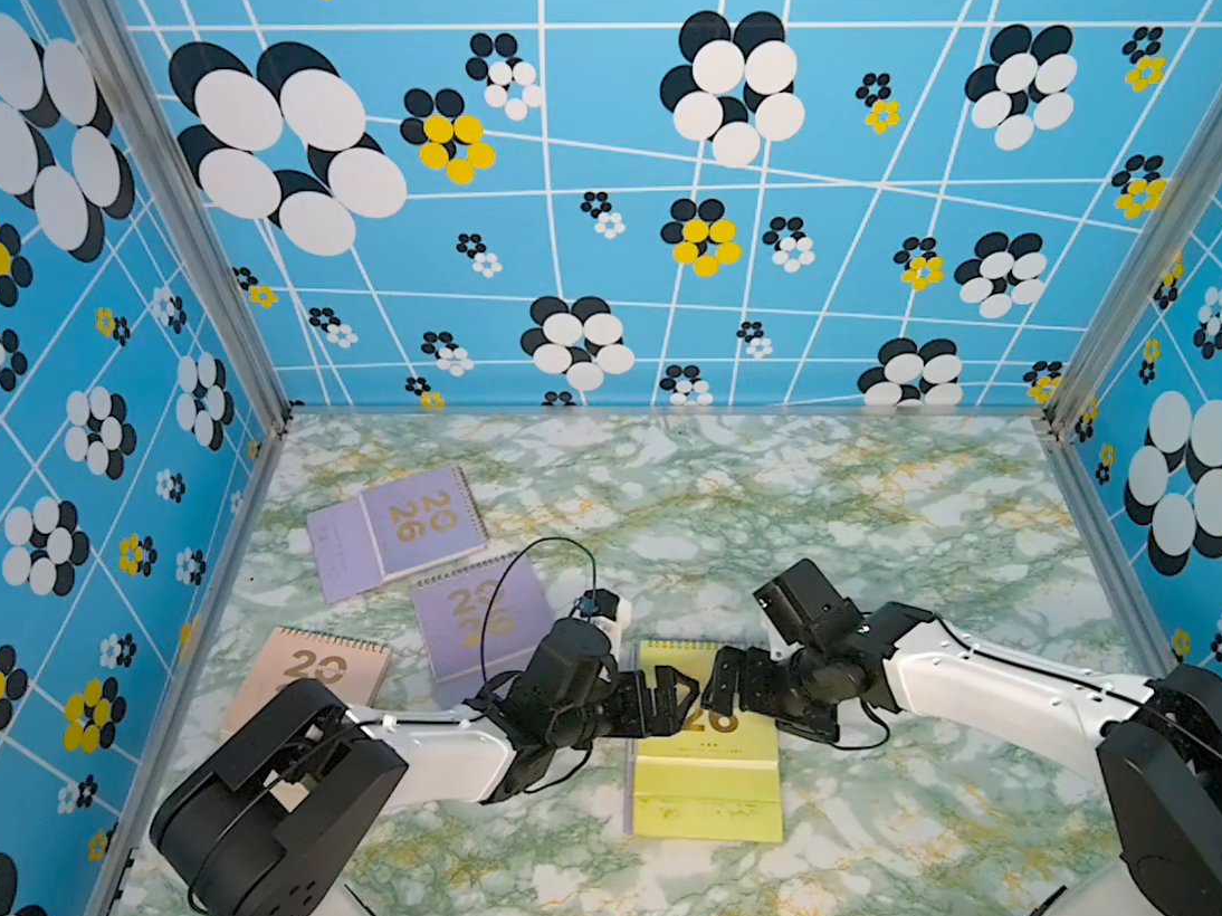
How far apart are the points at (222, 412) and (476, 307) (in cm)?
37.9
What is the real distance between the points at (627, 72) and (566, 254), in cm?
24.3
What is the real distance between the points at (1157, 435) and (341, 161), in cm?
107.4
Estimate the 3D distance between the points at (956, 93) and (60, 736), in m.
1.151
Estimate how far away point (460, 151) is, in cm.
96.2
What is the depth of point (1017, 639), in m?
0.991
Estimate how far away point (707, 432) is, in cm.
121.6
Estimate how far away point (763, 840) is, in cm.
83.7
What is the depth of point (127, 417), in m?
0.911
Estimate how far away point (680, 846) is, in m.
0.841
